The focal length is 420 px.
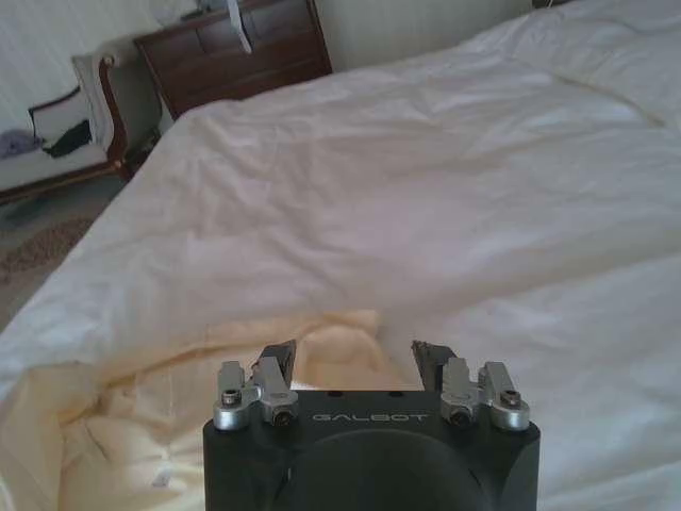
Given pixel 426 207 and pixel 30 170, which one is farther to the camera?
pixel 30 170

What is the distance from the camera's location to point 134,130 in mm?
2822

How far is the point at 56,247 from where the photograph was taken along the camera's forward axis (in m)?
2.536

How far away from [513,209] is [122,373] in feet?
1.679

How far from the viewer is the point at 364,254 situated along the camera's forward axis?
551mm

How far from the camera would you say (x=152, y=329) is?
532mm

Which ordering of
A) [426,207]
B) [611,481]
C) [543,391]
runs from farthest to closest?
[426,207], [543,391], [611,481]

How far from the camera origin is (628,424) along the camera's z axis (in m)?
0.296

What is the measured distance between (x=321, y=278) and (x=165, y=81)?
2794mm

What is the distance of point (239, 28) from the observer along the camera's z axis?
2582mm

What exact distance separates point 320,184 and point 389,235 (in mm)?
221

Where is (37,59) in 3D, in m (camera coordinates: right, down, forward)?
(-2.238, -1.499, 3.108)

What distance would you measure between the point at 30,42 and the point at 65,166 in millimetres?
1096

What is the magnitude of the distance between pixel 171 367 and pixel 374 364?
240mm

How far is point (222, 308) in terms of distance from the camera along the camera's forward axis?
526 millimetres

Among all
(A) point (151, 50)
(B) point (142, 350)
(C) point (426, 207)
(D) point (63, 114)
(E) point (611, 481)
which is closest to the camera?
(E) point (611, 481)

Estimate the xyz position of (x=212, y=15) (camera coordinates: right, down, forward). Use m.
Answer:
(-0.766, -1.515, 2.576)

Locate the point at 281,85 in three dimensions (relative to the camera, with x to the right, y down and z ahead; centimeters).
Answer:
(-36.5, -117.3, 282.2)

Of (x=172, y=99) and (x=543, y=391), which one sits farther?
(x=172, y=99)

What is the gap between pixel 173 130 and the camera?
135.1 cm

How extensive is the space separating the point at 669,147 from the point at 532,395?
440mm

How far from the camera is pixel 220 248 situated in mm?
633

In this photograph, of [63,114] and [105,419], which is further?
[63,114]
